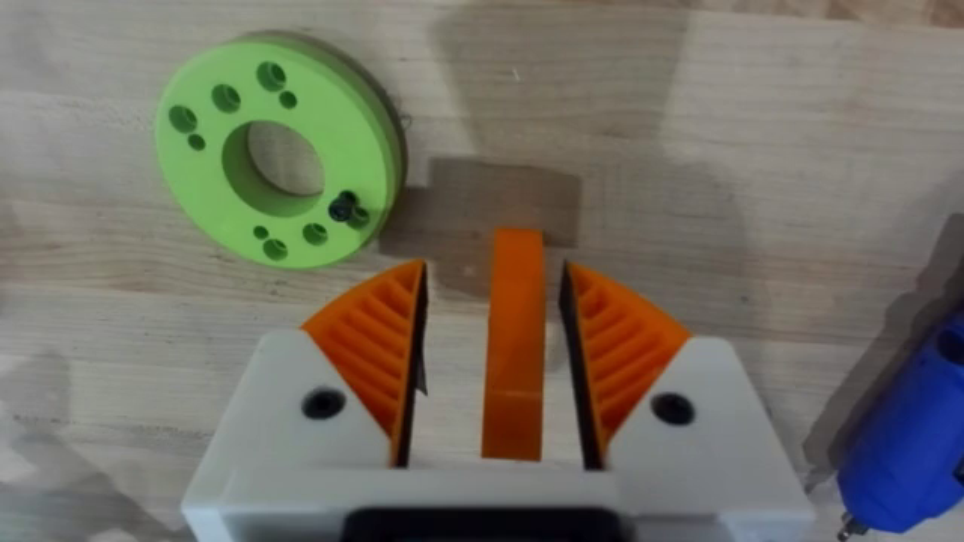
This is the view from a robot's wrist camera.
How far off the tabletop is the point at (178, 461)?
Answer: Around 0.0 cm.
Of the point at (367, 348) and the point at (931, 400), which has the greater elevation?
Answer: The point at (367, 348).
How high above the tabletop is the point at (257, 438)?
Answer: Around 15.2 cm.
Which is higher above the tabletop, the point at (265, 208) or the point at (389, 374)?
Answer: The point at (389, 374).
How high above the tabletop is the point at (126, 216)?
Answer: Around 0.0 cm.
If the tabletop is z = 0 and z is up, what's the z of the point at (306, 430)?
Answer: Around 15.0 cm.
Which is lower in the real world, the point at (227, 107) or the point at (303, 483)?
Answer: The point at (227, 107).
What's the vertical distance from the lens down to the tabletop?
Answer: Around 21.1 cm.
